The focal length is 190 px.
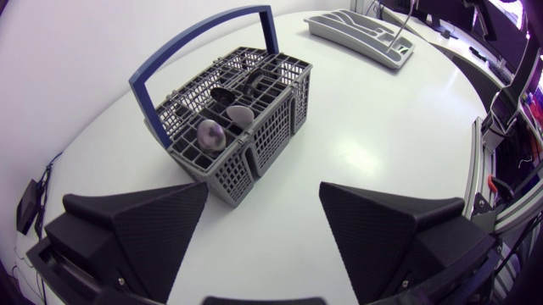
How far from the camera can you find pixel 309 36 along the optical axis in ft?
1.945

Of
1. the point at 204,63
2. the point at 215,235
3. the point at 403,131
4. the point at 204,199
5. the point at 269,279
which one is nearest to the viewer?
the point at 204,199

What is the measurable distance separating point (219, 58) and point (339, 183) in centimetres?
28.1

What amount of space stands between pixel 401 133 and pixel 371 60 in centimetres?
27.9

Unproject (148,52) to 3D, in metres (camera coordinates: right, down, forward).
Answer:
(-0.382, -0.287, 0.511)

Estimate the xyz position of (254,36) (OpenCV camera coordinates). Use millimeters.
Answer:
(-31, -369, 624)

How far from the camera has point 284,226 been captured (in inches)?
9.62

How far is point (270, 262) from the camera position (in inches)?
8.48

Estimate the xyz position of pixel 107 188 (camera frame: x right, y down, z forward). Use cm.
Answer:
(-33.6, 10.8, 30.3)

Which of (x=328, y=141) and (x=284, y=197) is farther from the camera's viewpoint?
(x=328, y=141)

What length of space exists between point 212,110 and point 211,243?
0.184m

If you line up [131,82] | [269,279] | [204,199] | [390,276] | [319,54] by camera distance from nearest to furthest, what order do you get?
[390,276] < [204,199] < [131,82] < [269,279] < [319,54]

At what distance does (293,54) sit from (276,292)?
0.551 m

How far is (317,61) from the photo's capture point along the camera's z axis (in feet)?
1.577

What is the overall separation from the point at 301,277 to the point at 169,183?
0.850 feet

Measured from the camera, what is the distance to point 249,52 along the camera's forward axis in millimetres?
305

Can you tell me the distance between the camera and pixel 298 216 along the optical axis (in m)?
0.251

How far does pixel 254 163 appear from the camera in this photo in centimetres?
25.1

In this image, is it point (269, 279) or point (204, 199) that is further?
point (269, 279)

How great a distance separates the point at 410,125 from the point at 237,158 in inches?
14.11

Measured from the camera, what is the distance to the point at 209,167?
0.574 ft

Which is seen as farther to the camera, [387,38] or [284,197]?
[387,38]

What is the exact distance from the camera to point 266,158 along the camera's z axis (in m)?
0.276
